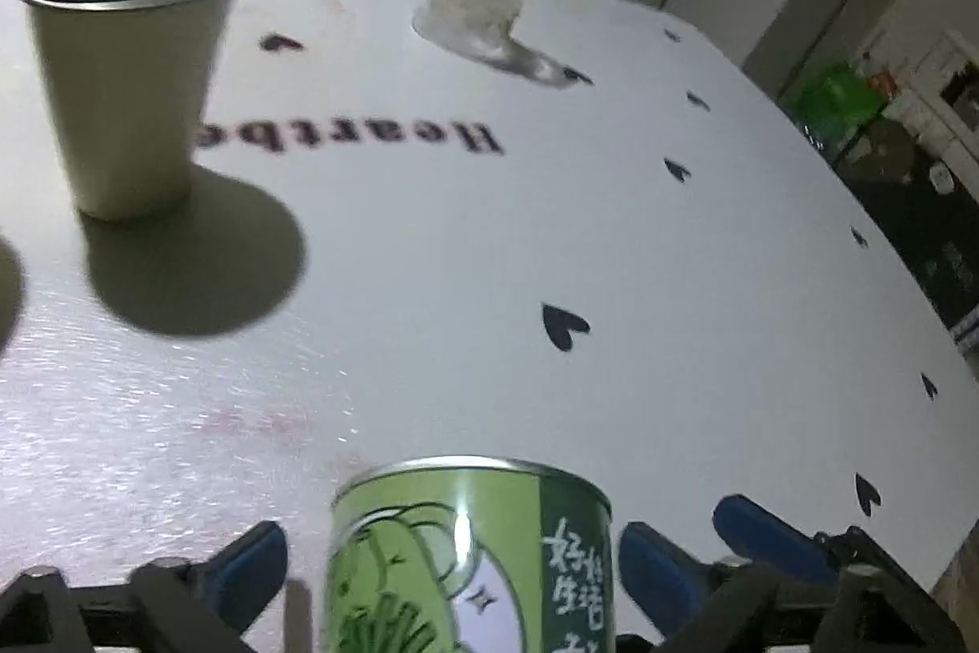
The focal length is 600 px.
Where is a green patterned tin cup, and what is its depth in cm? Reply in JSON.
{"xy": [465, 571], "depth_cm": 10.9}
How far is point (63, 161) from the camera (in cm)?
18.0
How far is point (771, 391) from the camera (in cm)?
28.8
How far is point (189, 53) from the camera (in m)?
0.156
